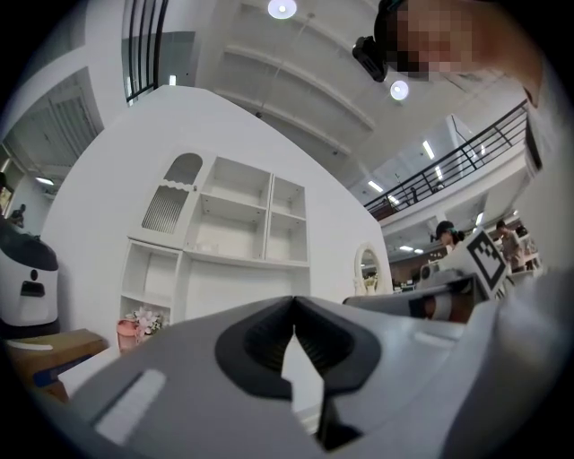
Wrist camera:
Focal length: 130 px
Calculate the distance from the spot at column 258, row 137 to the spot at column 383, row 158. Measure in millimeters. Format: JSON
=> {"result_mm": 4487}
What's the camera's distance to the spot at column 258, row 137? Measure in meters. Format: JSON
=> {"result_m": 1.397}
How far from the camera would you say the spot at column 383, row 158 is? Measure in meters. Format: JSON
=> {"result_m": 3.777}
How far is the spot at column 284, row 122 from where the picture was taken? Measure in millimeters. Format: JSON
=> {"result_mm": 3614}
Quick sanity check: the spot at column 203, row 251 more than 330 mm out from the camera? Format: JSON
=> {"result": true}
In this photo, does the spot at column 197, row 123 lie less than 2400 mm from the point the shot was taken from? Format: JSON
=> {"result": true}
